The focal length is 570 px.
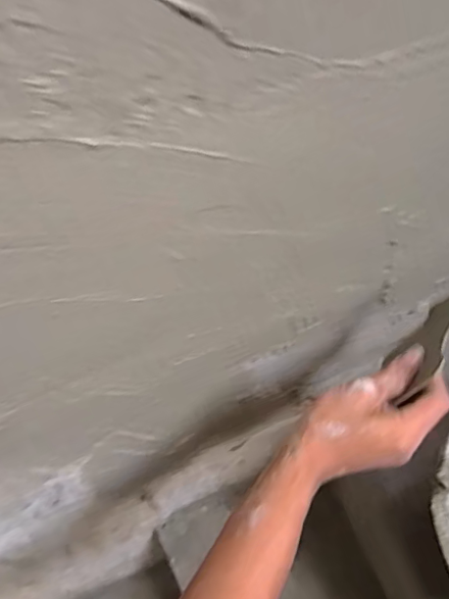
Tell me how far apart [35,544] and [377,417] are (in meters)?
0.512

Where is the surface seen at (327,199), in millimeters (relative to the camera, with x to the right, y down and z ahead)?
(78, -67, 456)

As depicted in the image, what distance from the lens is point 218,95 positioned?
36.5cm

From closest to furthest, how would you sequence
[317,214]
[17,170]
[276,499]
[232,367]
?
[17,170] < [276,499] < [317,214] < [232,367]

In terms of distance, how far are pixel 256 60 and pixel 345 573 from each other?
2.193 feet

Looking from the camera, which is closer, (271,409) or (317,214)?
(317,214)

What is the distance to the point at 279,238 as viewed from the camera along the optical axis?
46.9 centimetres

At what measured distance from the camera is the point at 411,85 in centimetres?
40.5

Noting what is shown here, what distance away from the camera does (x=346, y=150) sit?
1.389ft

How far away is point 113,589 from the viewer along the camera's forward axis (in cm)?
100.3

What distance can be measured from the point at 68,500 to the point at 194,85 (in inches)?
18.76

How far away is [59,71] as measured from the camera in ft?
1.063

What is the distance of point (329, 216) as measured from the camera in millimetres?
472

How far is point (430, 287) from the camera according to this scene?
24.14 inches

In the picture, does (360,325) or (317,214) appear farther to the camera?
(360,325)

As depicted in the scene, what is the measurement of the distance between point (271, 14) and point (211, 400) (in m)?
0.366

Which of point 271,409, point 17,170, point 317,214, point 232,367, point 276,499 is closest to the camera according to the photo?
point 17,170

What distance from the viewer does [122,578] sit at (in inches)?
38.81

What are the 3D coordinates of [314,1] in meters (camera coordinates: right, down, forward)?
(0.049, -0.142, 0.342)

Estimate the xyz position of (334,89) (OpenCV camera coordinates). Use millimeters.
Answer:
(68, -117, 386)

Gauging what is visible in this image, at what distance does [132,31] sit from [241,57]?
60mm

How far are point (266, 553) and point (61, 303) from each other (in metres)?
0.232
